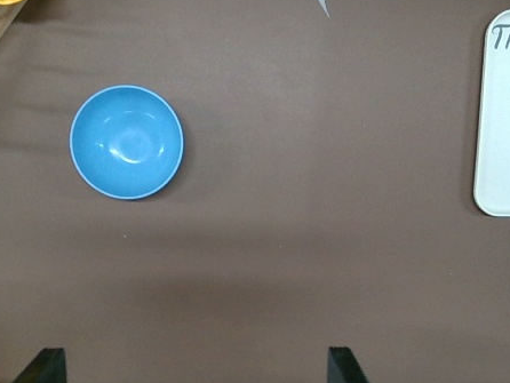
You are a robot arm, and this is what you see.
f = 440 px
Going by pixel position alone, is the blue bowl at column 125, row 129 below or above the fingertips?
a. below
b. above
b
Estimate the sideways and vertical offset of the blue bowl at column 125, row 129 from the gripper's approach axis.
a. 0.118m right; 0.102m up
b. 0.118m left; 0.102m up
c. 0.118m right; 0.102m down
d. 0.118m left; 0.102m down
b
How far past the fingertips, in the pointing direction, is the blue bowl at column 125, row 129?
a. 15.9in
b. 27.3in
a
